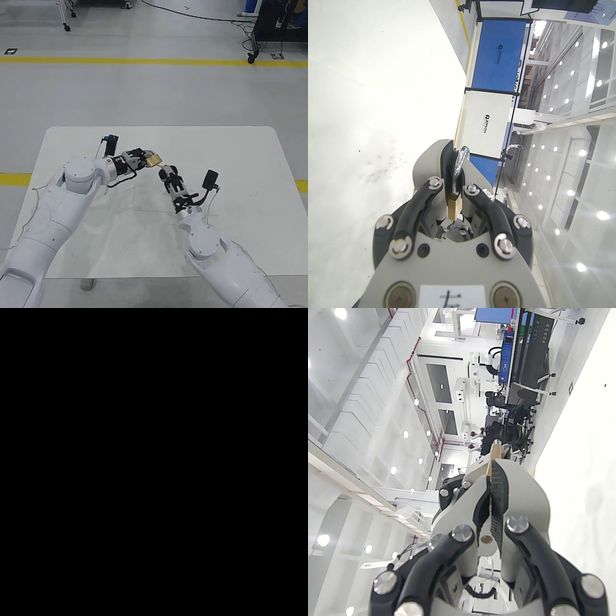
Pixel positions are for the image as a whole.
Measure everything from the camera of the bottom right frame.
<question>Give the depth of the spot at pixel <549, 468> relative to the camera. Give it in centimetres.</question>
<answer>51 centimeters.</answer>
<question>Report the depth value at the spot at pixel <549, 478>. Give it in centimetres.</question>
<answer>51 centimeters.</answer>
<question>Distance of the spot at pixel <445, 335> from the lens, in centimetres?</question>
<answer>581 centimeters.</answer>
